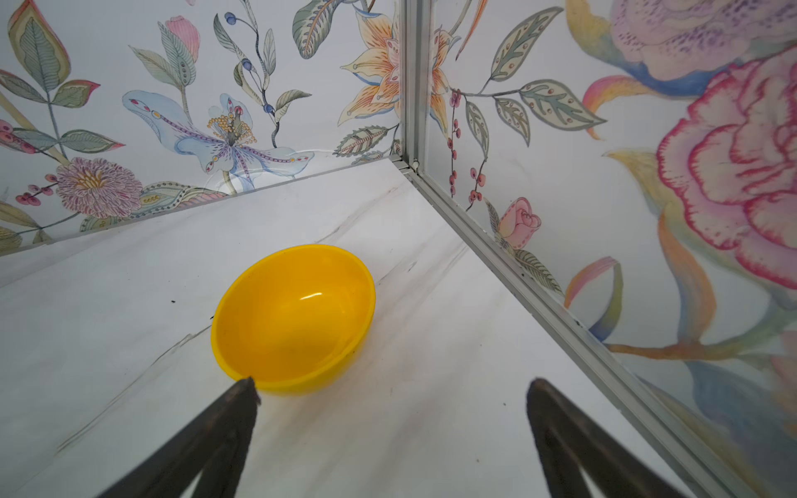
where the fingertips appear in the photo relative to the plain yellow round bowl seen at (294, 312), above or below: below
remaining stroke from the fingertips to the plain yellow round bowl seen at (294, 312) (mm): 125
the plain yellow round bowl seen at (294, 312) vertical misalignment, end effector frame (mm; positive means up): -75
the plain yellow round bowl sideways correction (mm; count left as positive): 78
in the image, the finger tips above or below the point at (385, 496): above
